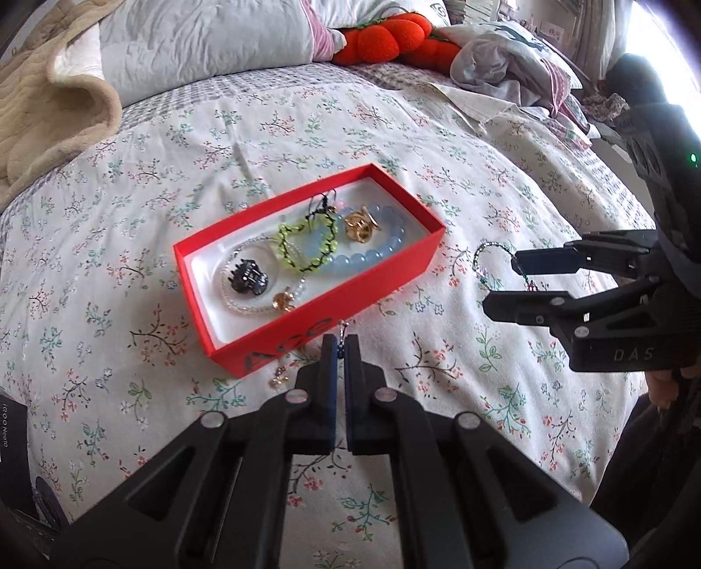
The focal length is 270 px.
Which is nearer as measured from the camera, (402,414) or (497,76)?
(402,414)

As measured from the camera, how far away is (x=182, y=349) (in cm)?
17.8

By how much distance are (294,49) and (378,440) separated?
2.508 feet

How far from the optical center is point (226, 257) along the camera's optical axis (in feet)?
0.613

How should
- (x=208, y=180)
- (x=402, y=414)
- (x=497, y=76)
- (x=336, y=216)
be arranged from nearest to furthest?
1. (x=402, y=414)
2. (x=336, y=216)
3. (x=208, y=180)
4. (x=497, y=76)

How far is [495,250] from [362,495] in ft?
0.846

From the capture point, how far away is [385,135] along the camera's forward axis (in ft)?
1.284

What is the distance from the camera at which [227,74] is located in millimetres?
529

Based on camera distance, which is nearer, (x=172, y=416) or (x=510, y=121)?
(x=172, y=416)

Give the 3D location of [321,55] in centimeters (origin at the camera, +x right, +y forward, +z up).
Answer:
(-4.9, 56.7, 61.7)

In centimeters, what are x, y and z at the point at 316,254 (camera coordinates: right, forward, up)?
(-1.5, 18.5, 1.4)

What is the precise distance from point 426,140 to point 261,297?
358 mm

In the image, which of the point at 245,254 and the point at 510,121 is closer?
the point at 245,254

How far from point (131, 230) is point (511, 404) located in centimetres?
40.4

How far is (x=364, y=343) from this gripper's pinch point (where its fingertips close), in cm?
6.3

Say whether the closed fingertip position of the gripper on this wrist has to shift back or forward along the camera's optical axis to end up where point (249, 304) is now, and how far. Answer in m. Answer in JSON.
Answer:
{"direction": "forward", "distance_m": 0.039}

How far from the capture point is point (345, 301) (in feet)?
0.568

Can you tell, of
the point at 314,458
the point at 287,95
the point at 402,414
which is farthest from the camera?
the point at 287,95

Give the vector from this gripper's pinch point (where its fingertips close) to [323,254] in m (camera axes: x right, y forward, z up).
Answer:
(-0.009, 0.045, 0.048)

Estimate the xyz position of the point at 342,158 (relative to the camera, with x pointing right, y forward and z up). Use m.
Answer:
(0.004, 0.315, 0.146)

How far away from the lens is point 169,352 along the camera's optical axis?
0.568ft

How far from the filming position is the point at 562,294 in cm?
10.0

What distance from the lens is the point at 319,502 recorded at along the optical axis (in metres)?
0.126

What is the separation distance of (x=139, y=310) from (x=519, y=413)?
0.320 metres

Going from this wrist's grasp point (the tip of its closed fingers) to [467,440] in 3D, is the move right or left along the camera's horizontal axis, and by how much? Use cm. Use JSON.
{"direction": "right", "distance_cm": 3.3}

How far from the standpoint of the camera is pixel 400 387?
0.171 m

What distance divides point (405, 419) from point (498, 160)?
17.45 inches
